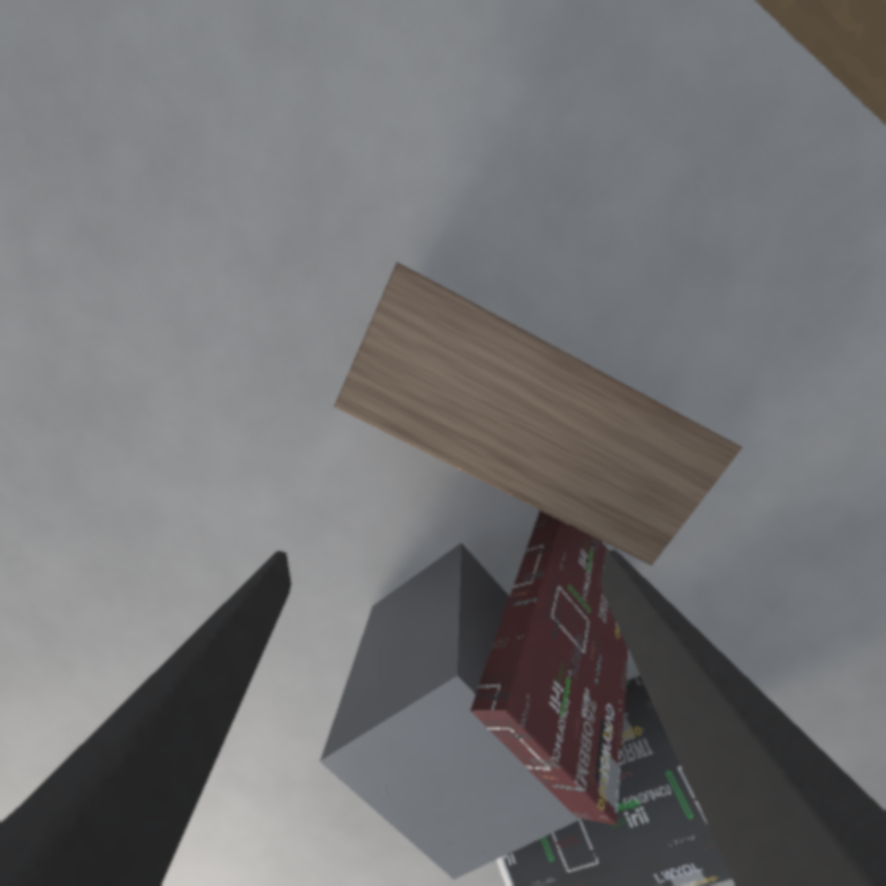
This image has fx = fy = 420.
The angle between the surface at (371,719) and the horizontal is 89 deg.
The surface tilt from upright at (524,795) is 90 deg.
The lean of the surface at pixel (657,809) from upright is 51 deg.
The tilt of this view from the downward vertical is 16 deg.
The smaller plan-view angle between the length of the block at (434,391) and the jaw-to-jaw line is 27 deg.
